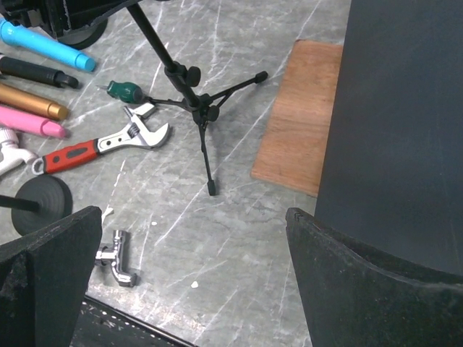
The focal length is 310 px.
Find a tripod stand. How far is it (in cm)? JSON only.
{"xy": [184, 76], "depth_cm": 34.0}
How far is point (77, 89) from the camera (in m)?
0.566
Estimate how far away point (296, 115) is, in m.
0.441
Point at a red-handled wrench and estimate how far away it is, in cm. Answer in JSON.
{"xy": [135, 136], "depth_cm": 49.8}
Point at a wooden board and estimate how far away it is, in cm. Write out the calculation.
Location: (289, 163)
Edges: (283, 185), (327, 43)
Size in pixels = sqrt((327 - 283)^2 + (185 - 43)^2) = 149 px
True size: about 21.9 cm
Distance = focal length * true size / size in pixels = 310 * 21.9 / 149 = 45.6 cm
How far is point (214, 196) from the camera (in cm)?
45.6
